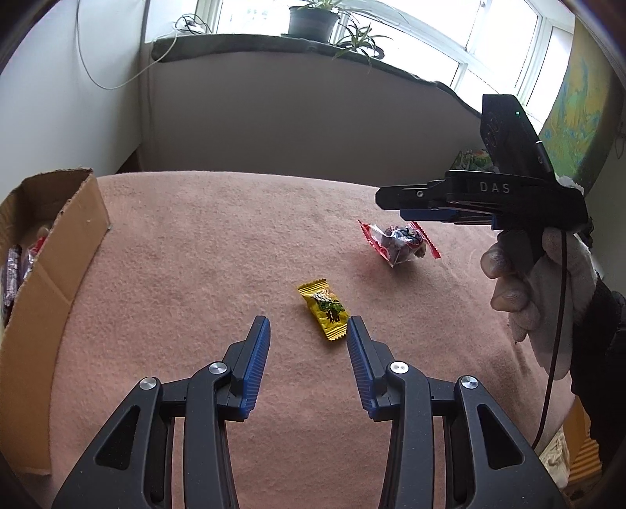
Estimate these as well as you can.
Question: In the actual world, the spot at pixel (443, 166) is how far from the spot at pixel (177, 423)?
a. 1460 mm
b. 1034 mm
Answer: b.

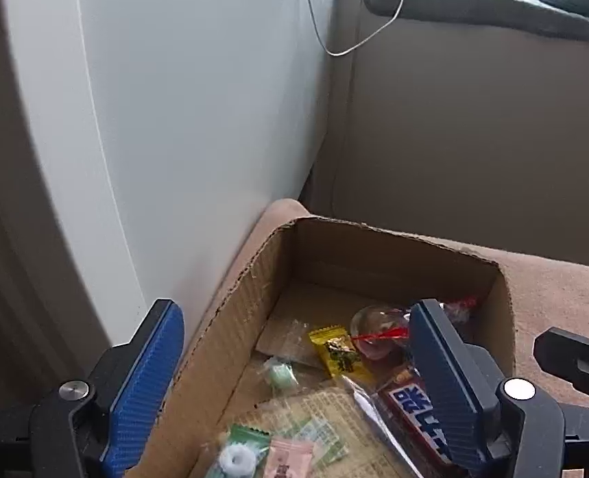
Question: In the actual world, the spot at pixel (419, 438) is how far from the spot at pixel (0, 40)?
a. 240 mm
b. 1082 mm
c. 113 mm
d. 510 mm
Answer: a.

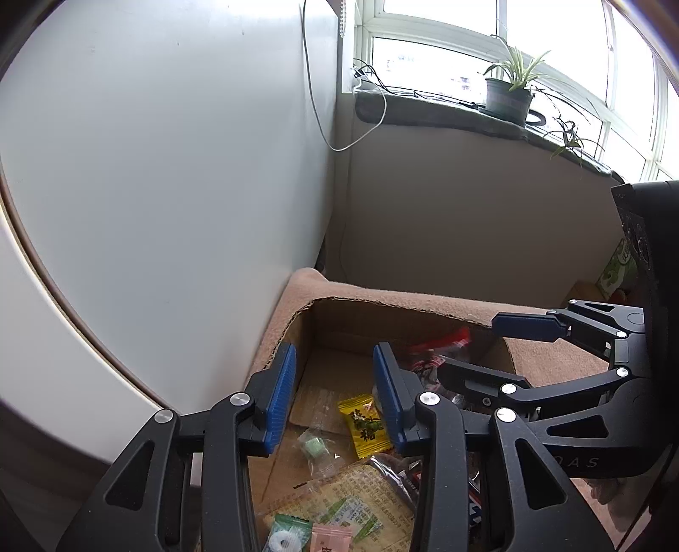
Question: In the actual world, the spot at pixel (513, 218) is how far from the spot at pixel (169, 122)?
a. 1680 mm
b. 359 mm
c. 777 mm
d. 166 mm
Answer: c.

